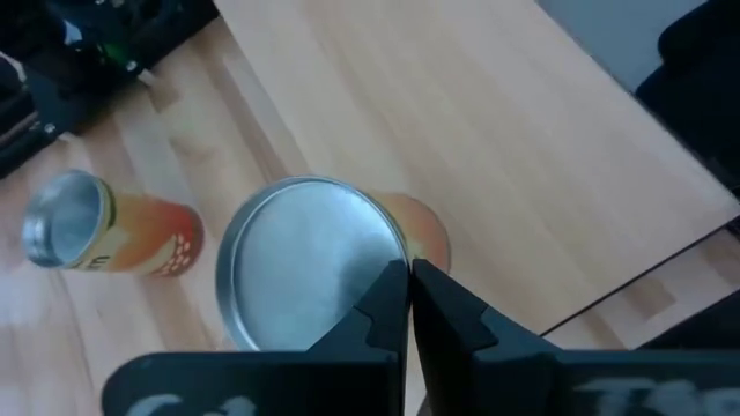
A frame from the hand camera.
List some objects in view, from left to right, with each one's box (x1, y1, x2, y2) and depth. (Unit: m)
orange tin can: [23, 170, 204, 276], 0.259 m
silver metal can: [216, 177, 407, 350], 0.125 m
light wooden board: [216, 0, 739, 332], 0.225 m

